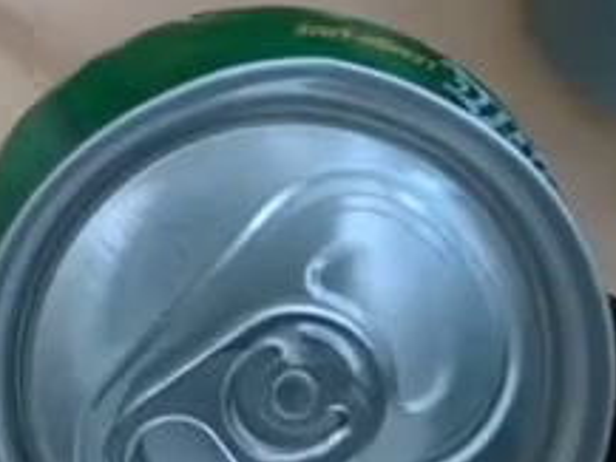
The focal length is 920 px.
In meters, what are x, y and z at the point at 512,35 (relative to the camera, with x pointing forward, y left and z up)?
(0.224, -0.048, 0.047)

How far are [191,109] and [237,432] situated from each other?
31mm

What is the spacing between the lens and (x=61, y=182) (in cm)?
8.3

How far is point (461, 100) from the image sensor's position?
0.088 metres

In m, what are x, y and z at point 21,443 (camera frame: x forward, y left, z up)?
(0.085, 0.027, -0.020)

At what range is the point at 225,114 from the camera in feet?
0.278

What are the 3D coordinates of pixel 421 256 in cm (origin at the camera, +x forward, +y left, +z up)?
(9.0, -1.0, -0.2)

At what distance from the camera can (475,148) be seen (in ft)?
0.288

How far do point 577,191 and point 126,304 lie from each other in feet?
0.556

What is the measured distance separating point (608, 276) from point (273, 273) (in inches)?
6.67

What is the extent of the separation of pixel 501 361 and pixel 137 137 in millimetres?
40

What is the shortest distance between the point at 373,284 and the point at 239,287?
1.3 cm

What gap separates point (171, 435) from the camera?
89 mm

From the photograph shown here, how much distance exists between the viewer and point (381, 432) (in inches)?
3.62

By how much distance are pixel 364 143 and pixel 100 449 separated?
3.8cm

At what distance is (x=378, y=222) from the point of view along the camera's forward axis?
0.291 feet

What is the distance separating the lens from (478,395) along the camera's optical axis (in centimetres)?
9.3

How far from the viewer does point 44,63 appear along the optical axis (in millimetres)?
205
